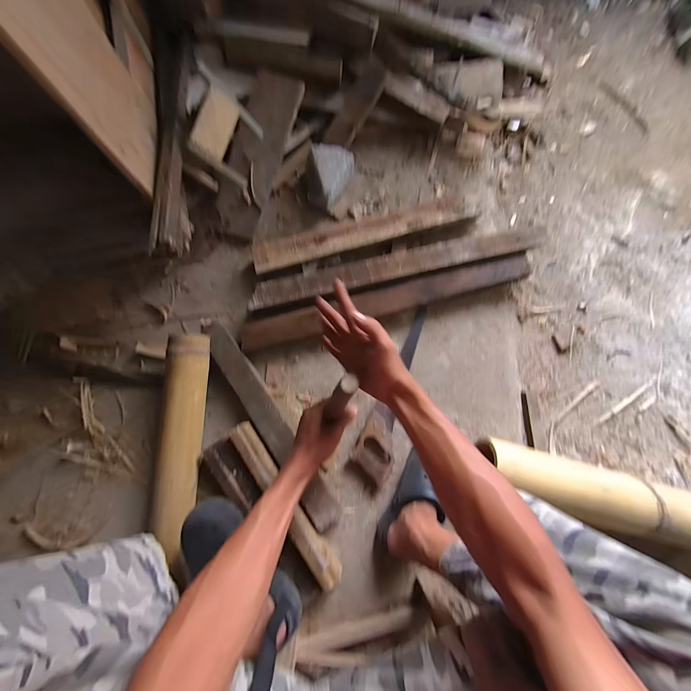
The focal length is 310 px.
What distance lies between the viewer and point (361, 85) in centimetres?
75.8

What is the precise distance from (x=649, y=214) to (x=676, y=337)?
13.95 inches

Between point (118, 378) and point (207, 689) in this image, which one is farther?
point (118, 378)

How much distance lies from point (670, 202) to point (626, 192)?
0.391ft

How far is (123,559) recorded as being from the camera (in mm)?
397

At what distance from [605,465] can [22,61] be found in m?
1.252

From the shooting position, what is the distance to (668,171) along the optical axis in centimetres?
89.2

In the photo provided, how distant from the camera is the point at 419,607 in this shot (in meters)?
0.637

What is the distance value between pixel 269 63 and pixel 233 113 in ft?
0.850

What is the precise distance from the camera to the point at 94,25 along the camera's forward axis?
1.775 ft

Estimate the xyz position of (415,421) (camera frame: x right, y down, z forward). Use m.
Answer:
(0.086, 0.092, 0.376)

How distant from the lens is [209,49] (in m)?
0.790

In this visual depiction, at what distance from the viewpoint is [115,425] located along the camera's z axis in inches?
27.32

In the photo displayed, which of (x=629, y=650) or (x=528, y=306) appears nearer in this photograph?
(x=629, y=650)

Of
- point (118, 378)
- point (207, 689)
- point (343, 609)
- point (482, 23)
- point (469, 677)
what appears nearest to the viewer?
point (207, 689)

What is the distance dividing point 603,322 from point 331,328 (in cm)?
78.7

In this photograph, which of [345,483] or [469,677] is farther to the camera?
[345,483]

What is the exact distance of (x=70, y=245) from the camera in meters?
0.730

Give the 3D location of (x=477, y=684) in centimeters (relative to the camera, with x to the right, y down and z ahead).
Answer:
(13.5, 34.8, 31.8)

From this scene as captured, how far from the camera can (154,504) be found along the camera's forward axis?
62.5 cm

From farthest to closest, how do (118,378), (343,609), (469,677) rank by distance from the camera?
(118,378) → (343,609) → (469,677)

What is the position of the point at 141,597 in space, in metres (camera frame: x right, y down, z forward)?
(-0.252, 0.311, 0.381)

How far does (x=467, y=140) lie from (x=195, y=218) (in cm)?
76.0
